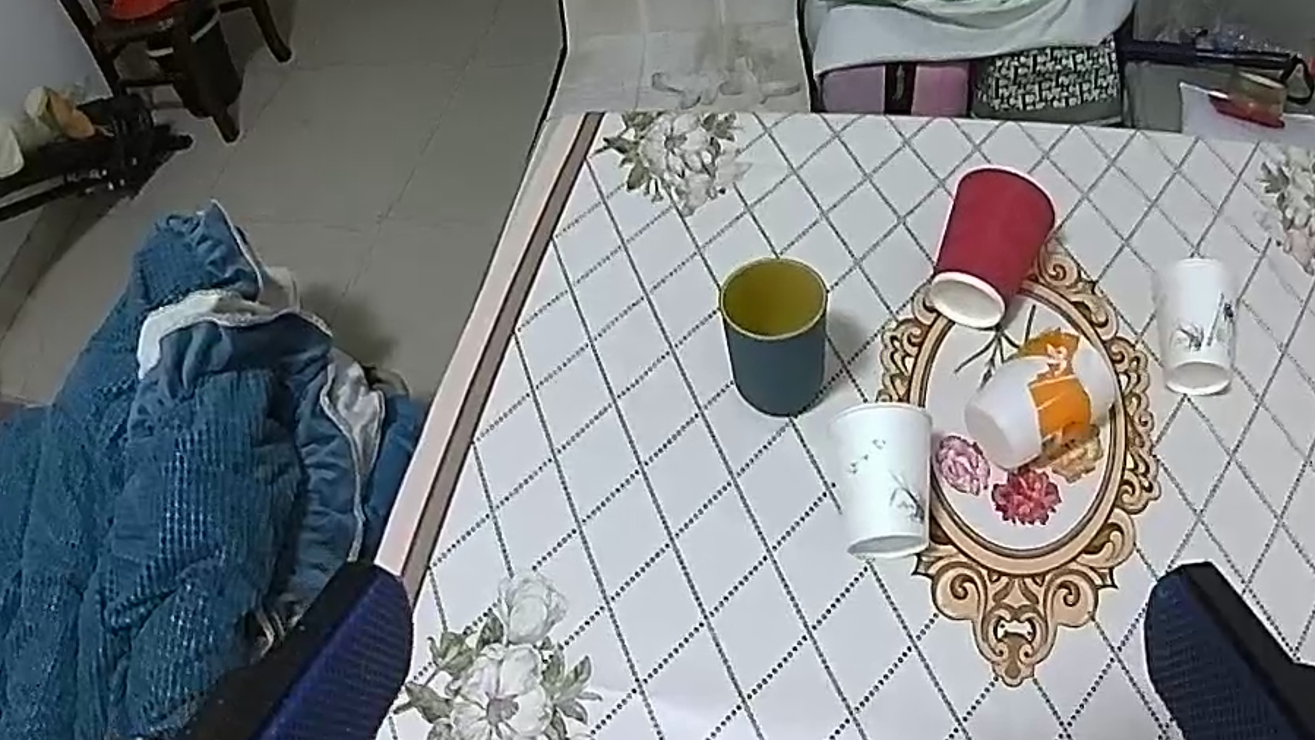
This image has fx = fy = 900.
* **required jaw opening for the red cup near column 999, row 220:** 7.8cm
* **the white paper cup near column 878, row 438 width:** 6.2cm
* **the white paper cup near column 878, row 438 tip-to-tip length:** 10.1cm
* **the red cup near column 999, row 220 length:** 13.0cm
